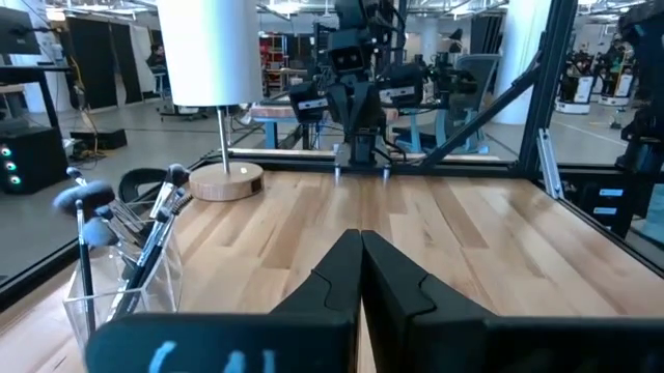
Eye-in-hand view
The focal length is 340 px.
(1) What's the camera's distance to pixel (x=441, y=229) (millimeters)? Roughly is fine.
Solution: 521 millimeters
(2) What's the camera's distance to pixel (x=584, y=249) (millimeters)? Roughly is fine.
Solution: 468 millimeters
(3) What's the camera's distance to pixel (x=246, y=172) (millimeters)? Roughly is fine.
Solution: 666 millimeters
